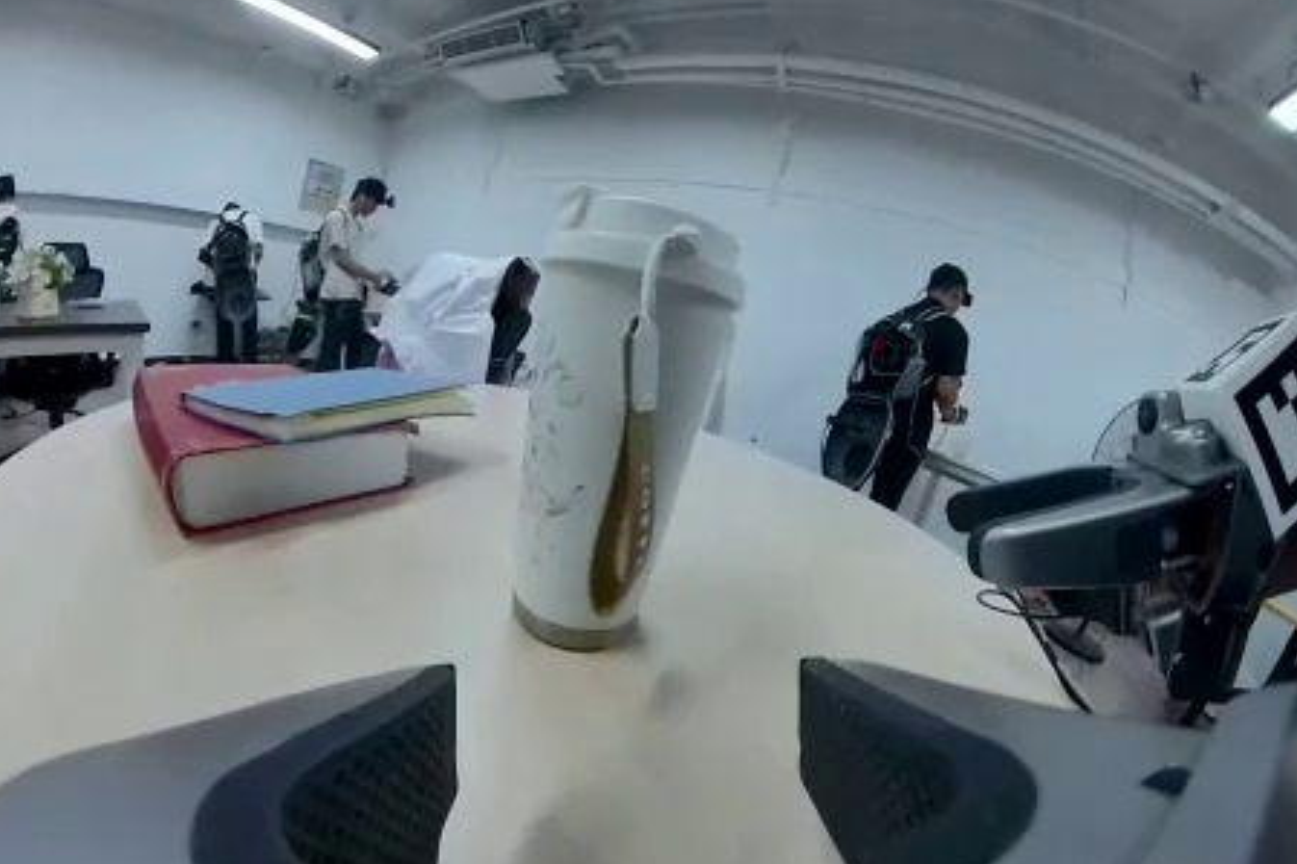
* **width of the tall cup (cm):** 7
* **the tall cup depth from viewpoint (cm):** 17
